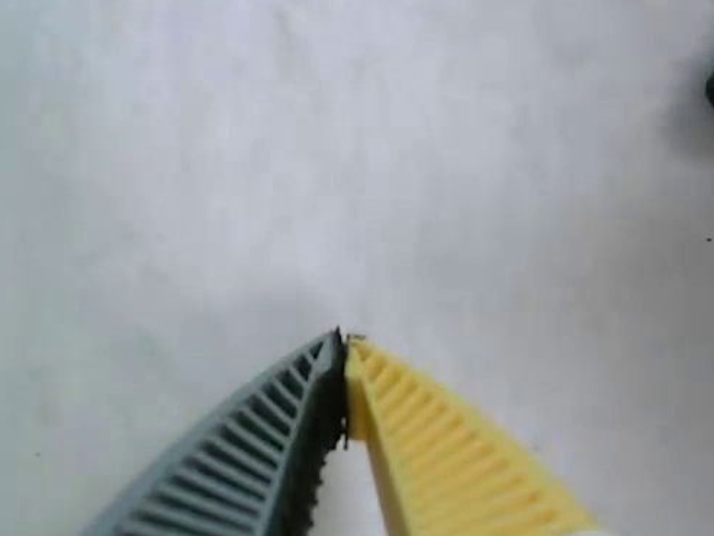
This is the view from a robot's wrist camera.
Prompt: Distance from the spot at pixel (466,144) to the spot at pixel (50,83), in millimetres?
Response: The distance is about 103 mm.

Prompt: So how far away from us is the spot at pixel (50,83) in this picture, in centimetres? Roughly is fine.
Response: Estimated at 16 cm.

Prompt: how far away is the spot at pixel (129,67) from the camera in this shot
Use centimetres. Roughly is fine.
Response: Approximately 16 cm.

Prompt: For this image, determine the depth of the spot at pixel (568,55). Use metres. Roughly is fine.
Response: The depth is 0.15 m.

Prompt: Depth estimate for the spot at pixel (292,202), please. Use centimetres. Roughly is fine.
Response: Its depth is about 15 cm.

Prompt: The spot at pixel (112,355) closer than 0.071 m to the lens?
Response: nope

